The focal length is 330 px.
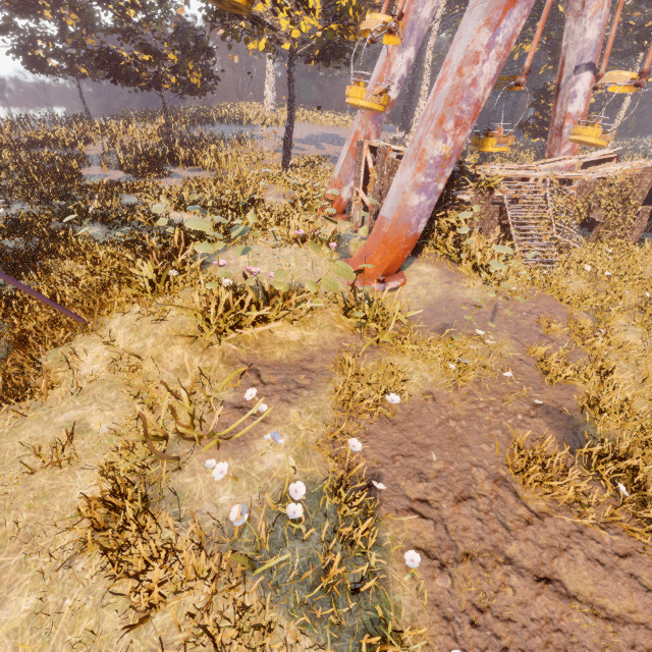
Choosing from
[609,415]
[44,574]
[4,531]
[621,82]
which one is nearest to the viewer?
[44,574]

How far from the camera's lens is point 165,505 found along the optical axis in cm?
452

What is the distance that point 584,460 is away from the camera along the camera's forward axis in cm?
565

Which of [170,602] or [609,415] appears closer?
[170,602]

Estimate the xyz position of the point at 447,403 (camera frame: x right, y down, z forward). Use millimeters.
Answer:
(2465, 1578, 6602)

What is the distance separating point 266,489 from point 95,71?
4201 cm

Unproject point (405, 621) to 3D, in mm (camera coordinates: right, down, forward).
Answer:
(880, 3257, 3588)

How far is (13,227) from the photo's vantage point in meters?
13.9

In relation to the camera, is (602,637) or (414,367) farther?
(414,367)

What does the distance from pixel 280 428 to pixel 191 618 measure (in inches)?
102

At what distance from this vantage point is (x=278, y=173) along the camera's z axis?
77.3ft

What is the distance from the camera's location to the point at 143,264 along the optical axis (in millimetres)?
8984

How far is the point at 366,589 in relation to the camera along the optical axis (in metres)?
3.76

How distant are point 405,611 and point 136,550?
338 centimetres

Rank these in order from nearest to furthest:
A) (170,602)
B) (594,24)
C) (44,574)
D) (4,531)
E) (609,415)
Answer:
1. (170,602)
2. (44,574)
3. (4,531)
4. (609,415)
5. (594,24)

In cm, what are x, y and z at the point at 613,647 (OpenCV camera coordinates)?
(329, 368, 373)

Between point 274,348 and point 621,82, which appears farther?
point 621,82

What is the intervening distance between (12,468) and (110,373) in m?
2.32

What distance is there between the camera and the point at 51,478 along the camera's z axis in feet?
16.8

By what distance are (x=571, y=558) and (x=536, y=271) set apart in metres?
10.1

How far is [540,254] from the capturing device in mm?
12828

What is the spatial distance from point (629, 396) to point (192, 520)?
8.67 m

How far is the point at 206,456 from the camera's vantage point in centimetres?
504
